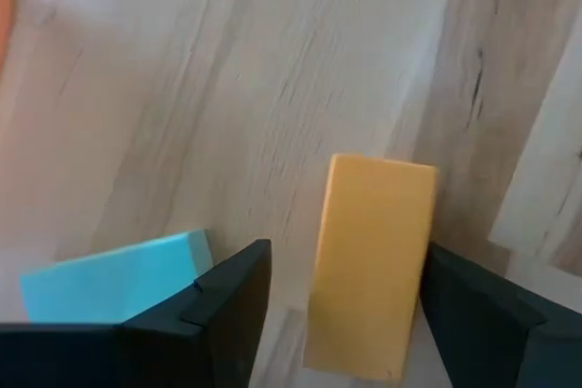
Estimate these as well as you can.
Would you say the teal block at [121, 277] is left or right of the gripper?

Left.

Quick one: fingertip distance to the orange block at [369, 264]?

Around 17 millimeters.

